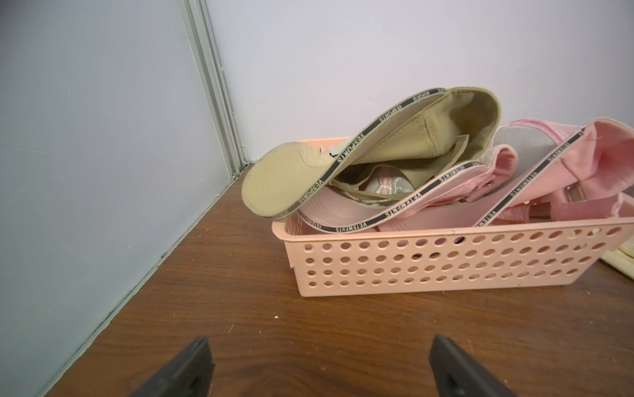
The range from the camera to the spot at (x=332, y=344) is 18.8 centimetres.
Going straight from the spot at (x=335, y=128) to the spot at (x=570, y=140) covers 33.4 centimetres.
The distance of the spot at (x=261, y=61) from the spot at (x=495, y=365) is about 50.4 centimetres.
The z-distance from the camera to the spot at (x=335, y=128) is 45.3 centimetres.
The spot at (x=317, y=194) is at a depth of 21.0 centimetres.
Seen from the camera, of the spot at (x=261, y=61) and the spot at (x=526, y=358) the further one is the spot at (x=261, y=61).
